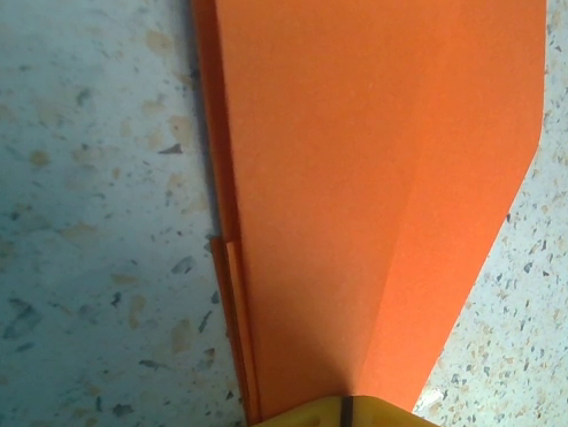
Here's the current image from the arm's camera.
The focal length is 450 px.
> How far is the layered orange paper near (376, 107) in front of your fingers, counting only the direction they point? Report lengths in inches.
0.8
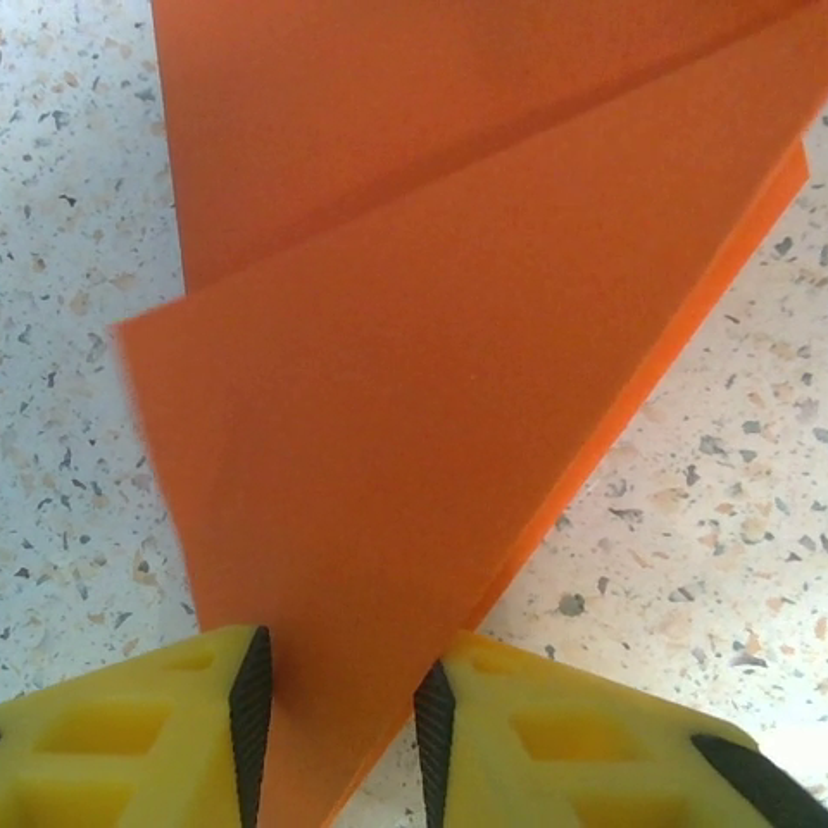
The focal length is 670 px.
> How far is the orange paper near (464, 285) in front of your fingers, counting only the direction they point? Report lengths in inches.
1.3
